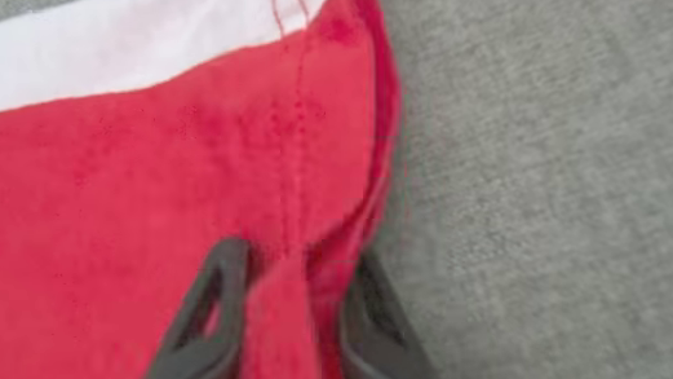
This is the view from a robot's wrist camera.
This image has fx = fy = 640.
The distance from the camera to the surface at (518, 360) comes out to 9.2 cm.
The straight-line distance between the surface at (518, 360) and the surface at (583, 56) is 4.9 cm.
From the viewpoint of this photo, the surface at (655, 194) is 9.4 cm away.
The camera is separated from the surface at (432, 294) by 9.9 cm.
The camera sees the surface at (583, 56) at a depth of 10.5 cm.
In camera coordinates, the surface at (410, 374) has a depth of 7.4 cm.
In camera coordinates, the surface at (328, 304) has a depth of 8.8 cm.
